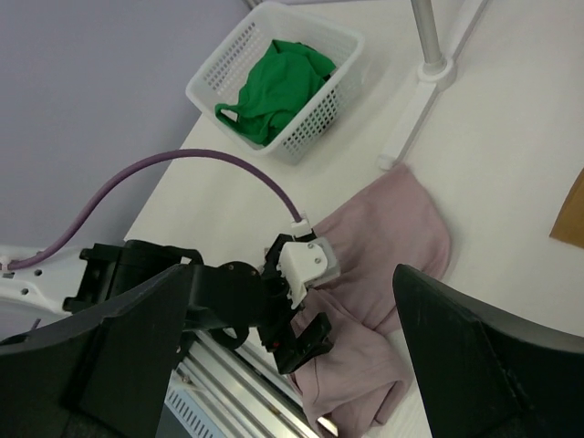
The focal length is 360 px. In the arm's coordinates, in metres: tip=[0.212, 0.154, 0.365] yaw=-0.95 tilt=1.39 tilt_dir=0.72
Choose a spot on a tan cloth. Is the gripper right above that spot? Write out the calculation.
Tan cloth: at (568, 228)
Going straight down, the gripper lands at: (439, 362)
Offset right in the picture ≈ 0.169 m
Offset up in the picture ≈ 0.131 m
Picture right, in the arm's axes = (cos(yaw), sin(yaw)) = (cos(-0.95), sin(-0.95)) = (0.582, -0.813)
Picture up, in the arm's axes = (-sin(yaw), cos(yaw)) = (0.813, 0.582)
Move = offset right × picture right + offset up × picture up = 0.169 × (0.582, -0.813) + 0.131 × (0.813, 0.582) = (0.205, -0.061) m
Target = tip + move = (0.212, 0.154) + (0.205, -0.061) = (0.417, 0.093) m
Length of the move = √(0.205² + (-0.061)²) = 0.214 m
Lined up (within 0.02 m)? 0.214 ≥ 0.02, so no
